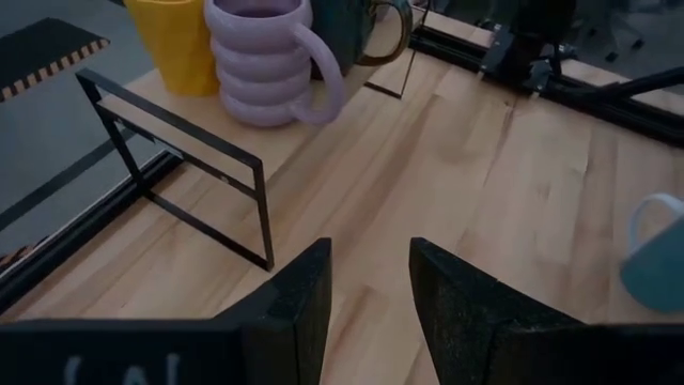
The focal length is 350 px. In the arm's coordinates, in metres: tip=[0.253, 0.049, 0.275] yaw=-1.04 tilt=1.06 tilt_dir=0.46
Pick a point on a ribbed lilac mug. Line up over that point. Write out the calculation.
Ribbed lilac mug: pixel (264, 42)
Spot straight below the gripper: below the image
Offset right in the image ≈ -0.067 m
Offset up in the image ≈ 0.202 m
Image right, in the arm's axes = (cos(yaw), sin(yaw)) = (cos(-1.04), sin(-1.04)) = (0.506, -0.862)
Image up, in the arm's axes = (-sin(yaw), cos(yaw)) = (0.862, 0.506)
Move = offset right * image right + offset up * image up = -0.067 * (0.506, -0.862) + 0.202 * (0.862, 0.506) = (0.140, 0.160) m
Goal = tip + move = (0.253, 0.049) + (0.140, 0.160) = (0.393, 0.209) m
Distance to move = sqrt(0.140^2 + 0.160^2) = 0.213 m
Already lined up (within 0.02 m)? 0.213 >= 0.02, so no
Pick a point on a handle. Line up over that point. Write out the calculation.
Handle: pixel (312, 117)
Spot straight below the gripper: below the image
Offset right in the image ≈ -0.027 m
Offset up in the image ≈ 0.197 m
Image right, in the arm's axes = (cos(yaw), sin(yaw)) = (cos(-1.04), sin(-1.04)) = (0.506, -0.862)
Image up, in the arm's axes = (-sin(yaw), cos(yaw)) = (0.862, 0.506)
Move = offset right * image right + offset up * image up = -0.027 * (0.506, -0.862) + 0.197 * (0.862, 0.506) = (0.156, 0.123) m
Goal = tip + move = (0.253, 0.049) + (0.156, 0.123) = (0.409, 0.172) m
Distance to move = sqrt(0.156^2 + 0.123^2) = 0.199 m
Already lined up (within 0.02 m)? 0.199 >= 0.02, so no
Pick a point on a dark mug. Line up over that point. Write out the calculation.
Dark mug: pixel (345, 17)
Spot straight below the gripper: below the image
Offset right in the image ≈ -0.004 m
Offset up in the image ≈ 0.271 m
Image right, in the arm's axes = (cos(yaw), sin(yaw)) = (cos(-1.04), sin(-1.04)) = (0.506, -0.862)
Image up, in the arm's axes = (-sin(yaw), cos(yaw)) = (0.862, 0.506)
Move = offset right * image right + offset up * image up = -0.004 * (0.506, -0.862) + 0.271 * (0.862, 0.506) = (0.232, 0.141) m
Goal = tip + move = (0.253, 0.049) + (0.232, 0.141) = (0.485, 0.190) m
Distance to move = sqrt(0.232^2 + 0.141^2) = 0.271 m
Already lined up (within 0.02 m)? 0.271 >= 0.02, so no
